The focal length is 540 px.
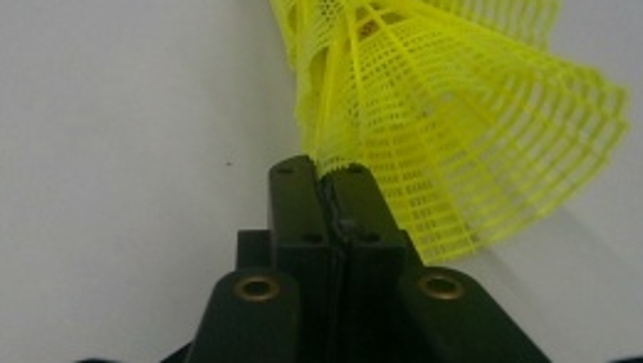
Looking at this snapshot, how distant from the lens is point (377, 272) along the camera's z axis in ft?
0.250

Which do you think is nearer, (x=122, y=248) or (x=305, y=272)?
(x=305, y=272)

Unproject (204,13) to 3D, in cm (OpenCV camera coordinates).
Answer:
(-3.8, -5.4, 16.7)

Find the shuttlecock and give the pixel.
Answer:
(436,77)

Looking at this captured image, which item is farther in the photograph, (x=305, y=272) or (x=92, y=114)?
(x=92, y=114)

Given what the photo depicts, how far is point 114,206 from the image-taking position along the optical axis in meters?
0.130

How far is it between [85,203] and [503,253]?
0.332 feet

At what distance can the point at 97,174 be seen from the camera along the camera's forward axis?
0.133 metres

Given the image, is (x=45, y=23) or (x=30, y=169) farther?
(x=45, y=23)

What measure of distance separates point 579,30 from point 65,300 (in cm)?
18.1

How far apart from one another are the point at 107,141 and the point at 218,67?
0.040 meters

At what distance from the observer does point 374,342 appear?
78 mm

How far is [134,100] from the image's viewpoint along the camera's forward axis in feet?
0.479

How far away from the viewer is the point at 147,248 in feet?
0.412

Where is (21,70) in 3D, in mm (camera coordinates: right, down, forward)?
(-86, -32, 145)

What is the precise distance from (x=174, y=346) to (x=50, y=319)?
0.028m

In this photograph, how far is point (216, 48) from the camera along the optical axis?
161 mm

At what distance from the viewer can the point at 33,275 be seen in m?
0.118
